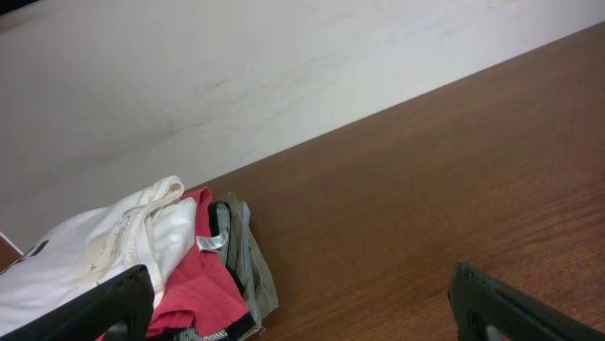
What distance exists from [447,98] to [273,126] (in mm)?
344

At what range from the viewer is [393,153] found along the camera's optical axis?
1.592ft

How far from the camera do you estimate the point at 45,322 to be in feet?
0.20

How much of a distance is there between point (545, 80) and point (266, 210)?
0.53m

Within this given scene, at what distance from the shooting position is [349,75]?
0.60 m

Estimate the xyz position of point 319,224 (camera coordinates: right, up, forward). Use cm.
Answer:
(2.0, -6.9, 39.7)

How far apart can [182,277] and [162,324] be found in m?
0.04

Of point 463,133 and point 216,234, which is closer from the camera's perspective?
point 216,234

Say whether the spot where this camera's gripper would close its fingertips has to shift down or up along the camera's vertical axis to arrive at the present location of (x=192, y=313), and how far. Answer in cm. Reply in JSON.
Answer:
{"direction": "down", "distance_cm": 7.6}

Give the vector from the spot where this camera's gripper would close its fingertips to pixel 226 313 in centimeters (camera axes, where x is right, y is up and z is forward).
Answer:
(-6.1, -7.9, 14.8)

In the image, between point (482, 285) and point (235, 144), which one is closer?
point (482, 285)

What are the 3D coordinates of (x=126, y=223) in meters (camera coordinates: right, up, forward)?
(-0.180, -0.053, 0.309)

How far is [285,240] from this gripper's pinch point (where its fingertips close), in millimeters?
304

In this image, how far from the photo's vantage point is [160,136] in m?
0.59

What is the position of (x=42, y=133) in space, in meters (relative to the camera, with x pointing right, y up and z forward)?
(-0.474, 0.069, 0.550)

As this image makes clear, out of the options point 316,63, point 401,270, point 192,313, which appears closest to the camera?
point 192,313

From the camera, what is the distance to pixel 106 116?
557 mm

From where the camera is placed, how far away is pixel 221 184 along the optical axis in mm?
595

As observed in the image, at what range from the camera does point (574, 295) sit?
228 millimetres

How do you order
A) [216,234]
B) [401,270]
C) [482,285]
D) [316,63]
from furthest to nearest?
1. [316,63]
2. [216,234]
3. [401,270]
4. [482,285]

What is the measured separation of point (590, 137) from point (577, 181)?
9.4cm

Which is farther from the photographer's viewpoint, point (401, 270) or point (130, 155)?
point (130, 155)

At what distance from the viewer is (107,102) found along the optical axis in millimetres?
547

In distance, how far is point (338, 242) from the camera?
0.36m

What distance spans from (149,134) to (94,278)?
38.6cm

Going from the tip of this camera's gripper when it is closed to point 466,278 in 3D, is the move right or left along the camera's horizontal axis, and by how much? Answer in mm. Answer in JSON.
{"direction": "right", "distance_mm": 47}

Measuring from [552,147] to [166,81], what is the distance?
1.955ft
